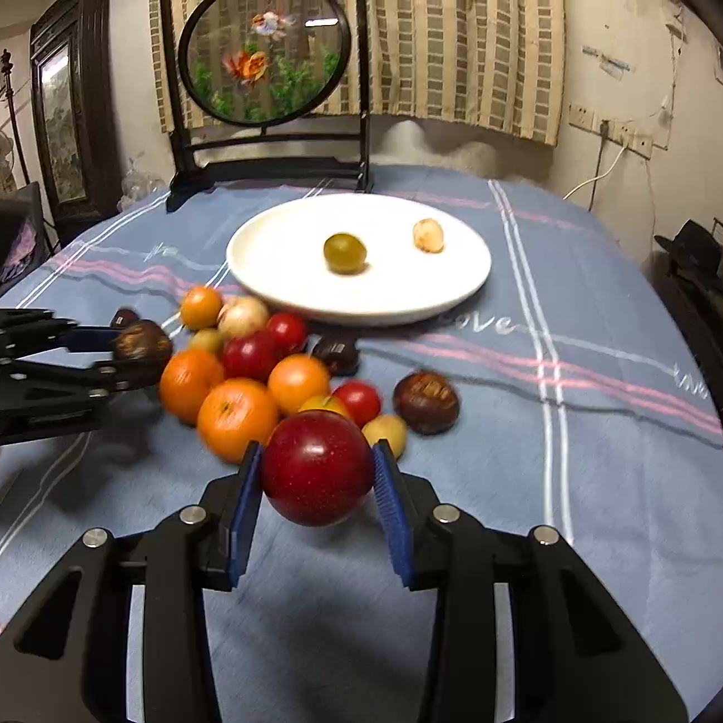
Question: Would a 2 inches slot accommodate the red apple widthwise? Return a boolean.
Answer: True

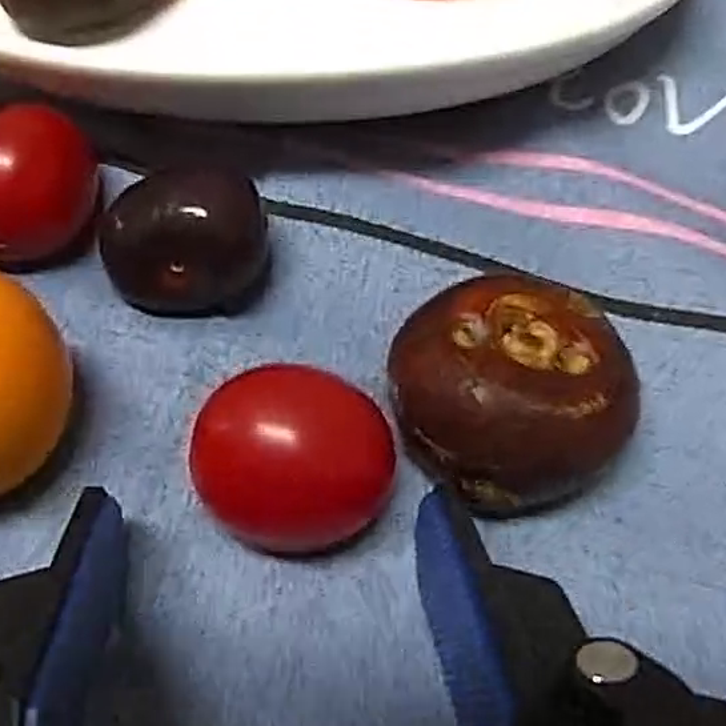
Question: Would a 3 inches slot accommodate the small red tomato widthwise? Return a boolean.
Answer: True

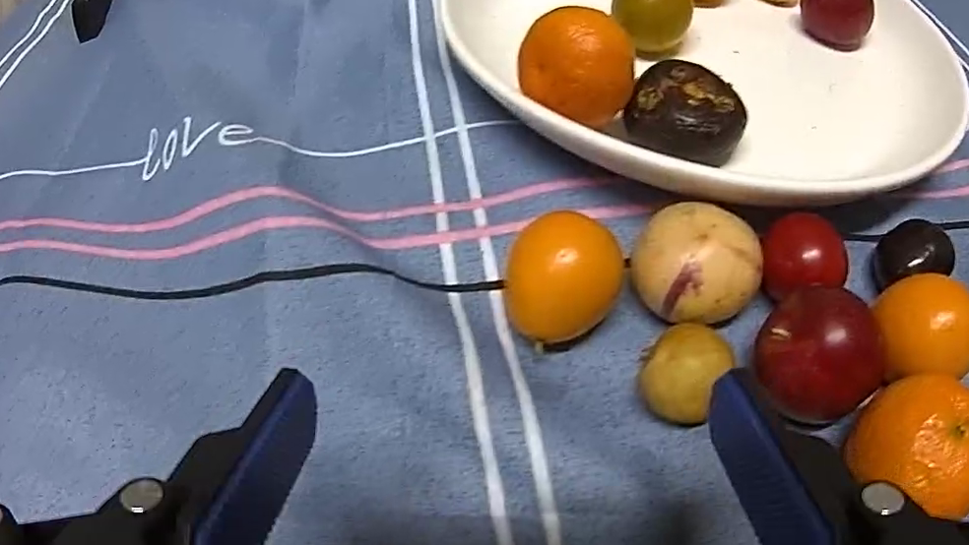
Question: Would a 3 inches slot accommodate the orange widthwise? Return a boolean.
Answer: True

